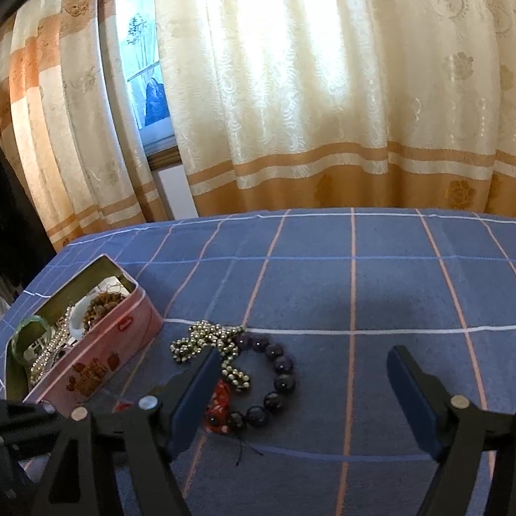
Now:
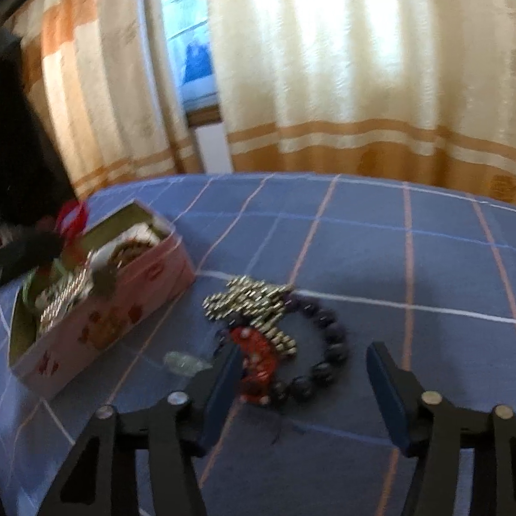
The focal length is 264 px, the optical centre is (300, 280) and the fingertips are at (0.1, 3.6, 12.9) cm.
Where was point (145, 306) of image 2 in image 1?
[121, 355]
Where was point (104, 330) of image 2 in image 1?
[88, 378]
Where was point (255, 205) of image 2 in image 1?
[212, 250]
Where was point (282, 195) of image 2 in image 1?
[236, 237]
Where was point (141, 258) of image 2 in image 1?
[114, 310]
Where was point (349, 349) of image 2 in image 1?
[297, 379]
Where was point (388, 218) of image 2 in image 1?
[336, 247]
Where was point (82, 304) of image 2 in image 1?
[66, 356]
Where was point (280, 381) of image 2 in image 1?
[237, 412]
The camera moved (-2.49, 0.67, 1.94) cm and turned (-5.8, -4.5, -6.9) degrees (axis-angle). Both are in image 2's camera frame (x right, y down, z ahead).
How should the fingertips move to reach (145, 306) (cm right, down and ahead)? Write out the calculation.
Match in image 1: (121, 355)
Lens distortion: too large to triangulate
Estimated depth ≈ 18.6 cm
Right of the camera ≈ -12.6 cm
Down from the camera ≈ 2.1 cm
From the fingertips = (right, down, depth) - fingertips = (-12.6, 2.1, 18.6) - (0.1, 3.6, 12.9) = (-12.7, -1.5, 5.7) cm
If I closed now, would that point be between the fingertips? no
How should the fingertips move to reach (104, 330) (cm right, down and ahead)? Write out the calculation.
Match in image 1: (88, 378)
Lens distortion: too large to triangulate
Estimated depth ≈ 16.2 cm
Right of the camera ≈ -15.4 cm
Down from the camera ≈ 3.9 cm
From the fingertips = (right, down, depth) - fingertips = (-15.4, 3.9, 16.2) - (0.1, 3.6, 12.9) = (-15.5, 0.3, 3.3) cm
If I closed now, would that point be between the fingertips? no
